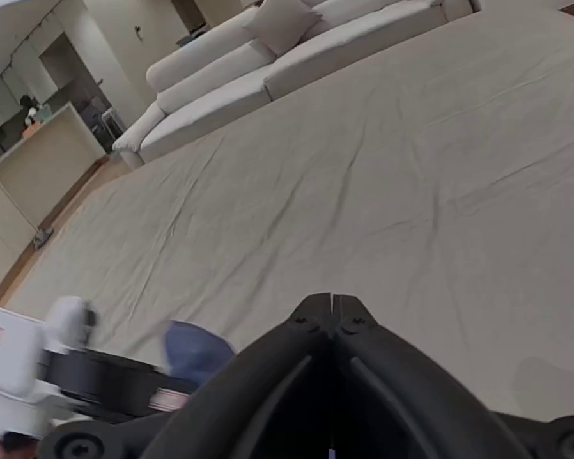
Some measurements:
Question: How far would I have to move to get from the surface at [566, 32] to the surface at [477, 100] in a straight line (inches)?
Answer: ~12.3 in

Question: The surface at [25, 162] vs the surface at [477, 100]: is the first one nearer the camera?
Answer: no

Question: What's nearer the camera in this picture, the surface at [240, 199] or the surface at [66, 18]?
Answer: the surface at [240, 199]

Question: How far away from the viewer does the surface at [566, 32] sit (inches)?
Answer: ~21.5 in

